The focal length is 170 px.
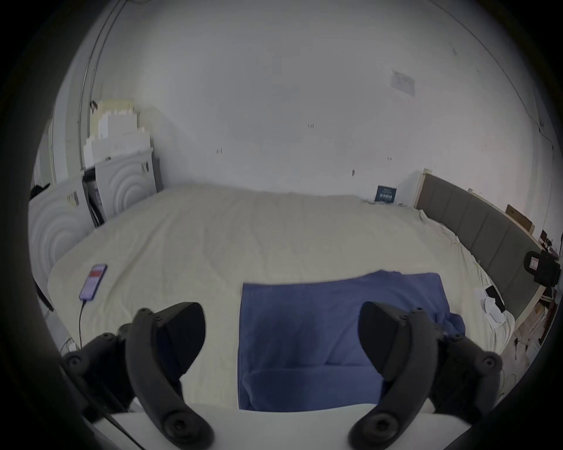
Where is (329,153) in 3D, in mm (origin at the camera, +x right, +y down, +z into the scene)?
(326, -496, 1047)

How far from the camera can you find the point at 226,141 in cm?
106.1

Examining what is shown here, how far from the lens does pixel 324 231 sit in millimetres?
674

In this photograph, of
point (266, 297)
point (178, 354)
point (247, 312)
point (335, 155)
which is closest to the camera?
point (178, 354)

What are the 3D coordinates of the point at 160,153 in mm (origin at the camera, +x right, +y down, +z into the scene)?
(-1065, -637, 1113)

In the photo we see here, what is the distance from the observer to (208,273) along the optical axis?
42.8 cm

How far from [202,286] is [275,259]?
23.0 cm

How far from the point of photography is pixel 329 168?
109.4 centimetres

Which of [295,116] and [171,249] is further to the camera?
[295,116]

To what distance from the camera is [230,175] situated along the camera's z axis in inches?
46.46

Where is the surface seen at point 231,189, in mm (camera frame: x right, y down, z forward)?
(-358, -258, 1119)

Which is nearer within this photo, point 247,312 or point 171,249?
point 247,312

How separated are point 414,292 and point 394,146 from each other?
107.1 cm

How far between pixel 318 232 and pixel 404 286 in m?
0.383

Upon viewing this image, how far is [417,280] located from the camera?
394mm

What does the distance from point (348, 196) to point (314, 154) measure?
0.386m

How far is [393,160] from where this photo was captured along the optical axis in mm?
1006

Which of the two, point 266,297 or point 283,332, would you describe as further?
point 266,297

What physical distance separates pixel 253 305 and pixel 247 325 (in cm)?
5.4

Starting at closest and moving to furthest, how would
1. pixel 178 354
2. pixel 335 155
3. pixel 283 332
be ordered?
pixel 178 354 → pixel 283 332 → pixel 335 155

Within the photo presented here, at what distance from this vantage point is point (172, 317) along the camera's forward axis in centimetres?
6.3

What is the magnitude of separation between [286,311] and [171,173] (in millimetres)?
1448

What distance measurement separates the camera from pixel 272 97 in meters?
0.891
